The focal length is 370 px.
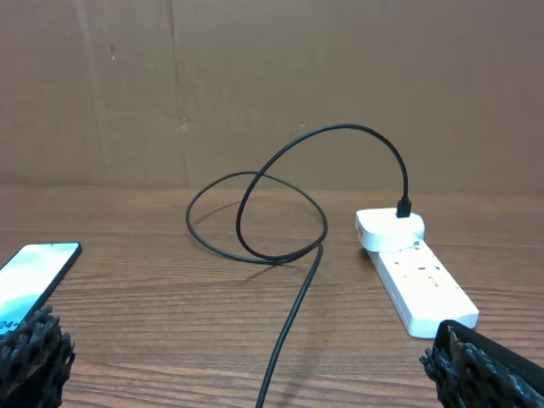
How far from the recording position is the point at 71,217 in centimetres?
54.4

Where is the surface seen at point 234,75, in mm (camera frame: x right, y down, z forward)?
(-59, -198, 563)

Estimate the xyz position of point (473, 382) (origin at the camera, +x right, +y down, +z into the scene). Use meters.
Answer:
(0.044, 0.039, 0.082)

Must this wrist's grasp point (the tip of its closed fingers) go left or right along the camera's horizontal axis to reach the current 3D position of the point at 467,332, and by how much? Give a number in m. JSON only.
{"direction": "right", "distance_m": 0.049}

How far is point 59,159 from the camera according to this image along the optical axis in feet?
2.111

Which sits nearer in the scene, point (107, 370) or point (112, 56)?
point (107, 370)

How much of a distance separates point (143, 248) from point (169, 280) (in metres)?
0.082

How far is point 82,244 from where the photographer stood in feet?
1.565

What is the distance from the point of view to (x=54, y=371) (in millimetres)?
85

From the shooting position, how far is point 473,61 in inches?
21.14

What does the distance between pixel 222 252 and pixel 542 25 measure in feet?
1.732

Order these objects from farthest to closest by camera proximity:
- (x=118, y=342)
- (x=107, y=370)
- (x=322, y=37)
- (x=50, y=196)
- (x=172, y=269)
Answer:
1. (x=50, y=196)
2. (x=322, y=37)
3. (x=172, y=269)
4. (x=118, y=342)
5. (x=107, y=370)

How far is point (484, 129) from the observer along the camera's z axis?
1.900ft

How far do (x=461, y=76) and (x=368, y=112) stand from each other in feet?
0.454

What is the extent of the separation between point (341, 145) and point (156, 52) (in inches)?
12.72

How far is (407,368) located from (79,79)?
1.980ft

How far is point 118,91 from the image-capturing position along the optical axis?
58.3 cm

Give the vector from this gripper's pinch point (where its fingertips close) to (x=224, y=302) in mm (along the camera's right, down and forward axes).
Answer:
(-44, 66, 283)

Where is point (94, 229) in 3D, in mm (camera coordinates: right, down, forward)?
(-252, 36, 512)

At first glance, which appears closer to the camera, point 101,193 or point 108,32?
point 108,32

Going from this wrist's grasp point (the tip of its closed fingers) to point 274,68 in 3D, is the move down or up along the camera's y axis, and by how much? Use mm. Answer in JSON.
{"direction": "up", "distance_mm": 239}

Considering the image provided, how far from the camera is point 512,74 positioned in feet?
1.776

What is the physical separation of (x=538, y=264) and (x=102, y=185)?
2.183 feet

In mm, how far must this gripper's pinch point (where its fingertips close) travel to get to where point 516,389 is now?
55

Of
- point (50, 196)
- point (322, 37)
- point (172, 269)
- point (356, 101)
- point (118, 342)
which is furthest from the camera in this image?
point (50, 196)

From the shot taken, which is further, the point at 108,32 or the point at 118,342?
the point at 108,32

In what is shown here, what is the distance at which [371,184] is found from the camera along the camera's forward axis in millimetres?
629
